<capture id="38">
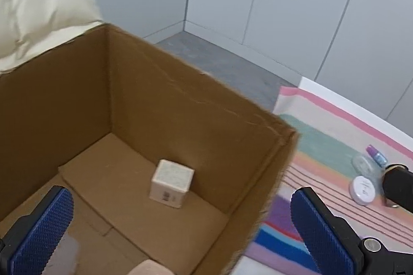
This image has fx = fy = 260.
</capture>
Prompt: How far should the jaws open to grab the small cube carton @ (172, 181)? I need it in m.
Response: 0.054 m

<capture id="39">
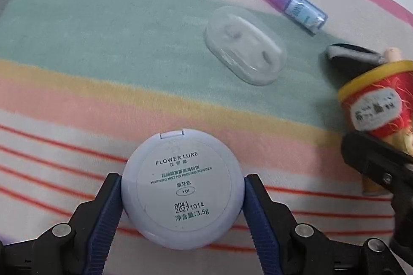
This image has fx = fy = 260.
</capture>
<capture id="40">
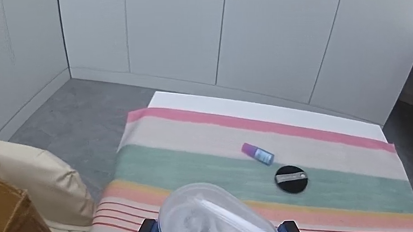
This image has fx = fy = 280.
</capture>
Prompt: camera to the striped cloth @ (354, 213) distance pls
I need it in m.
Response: 0.407 m

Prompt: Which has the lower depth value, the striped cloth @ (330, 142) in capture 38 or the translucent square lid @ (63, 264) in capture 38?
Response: the translucent square lid

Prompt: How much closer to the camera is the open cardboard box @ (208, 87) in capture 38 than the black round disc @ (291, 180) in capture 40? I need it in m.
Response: 0.153 m

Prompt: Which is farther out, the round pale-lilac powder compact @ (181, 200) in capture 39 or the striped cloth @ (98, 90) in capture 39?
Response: the striped cloth

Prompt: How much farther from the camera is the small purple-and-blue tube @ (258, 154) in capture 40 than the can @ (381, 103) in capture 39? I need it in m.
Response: 0.356 m

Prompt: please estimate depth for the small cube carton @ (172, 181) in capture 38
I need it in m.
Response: 0.355 m

